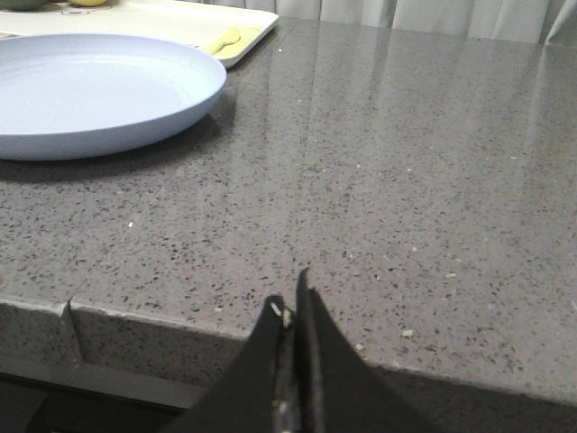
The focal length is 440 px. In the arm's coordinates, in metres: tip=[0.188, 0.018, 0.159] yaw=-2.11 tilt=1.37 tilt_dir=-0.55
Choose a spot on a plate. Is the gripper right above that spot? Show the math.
Plate: at (85, 95)
Going straight down, the gripper lands: below the image
Error right in the image ≈ -0.166 m
Error up in the image ≈ 0.275 m
Image right, in the arm's axes = (cos(yaw), sin(yaw)) = (cos(-2.11), sin(-2.11)) = (-0.513, -0.858)
Image up, in the arm's axes = (-sin(yaw), cos(yaw)) = (0.858, -0.513)
Move = error right * image right + error up * image up = -0.166 * (-0.513, -0.858) + 0.275 * (0.858, -0.513) = (0.321, 0.001) m
New position = tip + move = (0.188, 0.018) + (0.321, 0.001) = (0.509, 0.019) m
Distance to move = sqrt(0.321^2 + 0.001^2) = 0.321 m
Lined up (within 0.02 m)? 0.321 >= 0.02, so no
